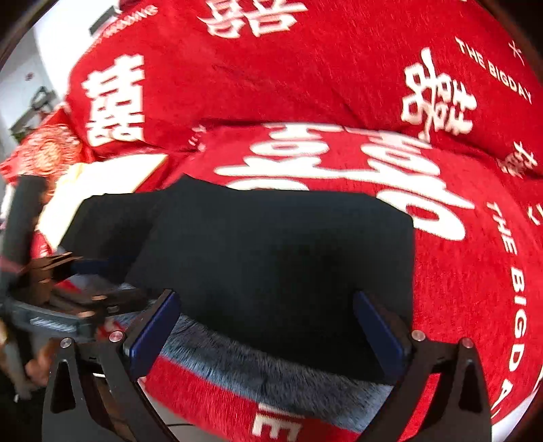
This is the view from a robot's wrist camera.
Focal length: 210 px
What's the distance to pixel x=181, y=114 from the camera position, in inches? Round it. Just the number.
17
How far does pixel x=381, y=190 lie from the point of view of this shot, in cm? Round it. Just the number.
23
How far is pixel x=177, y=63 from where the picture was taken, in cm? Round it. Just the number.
36
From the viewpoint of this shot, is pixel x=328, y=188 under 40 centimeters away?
Yes
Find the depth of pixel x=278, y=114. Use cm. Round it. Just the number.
39
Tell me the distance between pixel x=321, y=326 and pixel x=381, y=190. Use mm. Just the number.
188
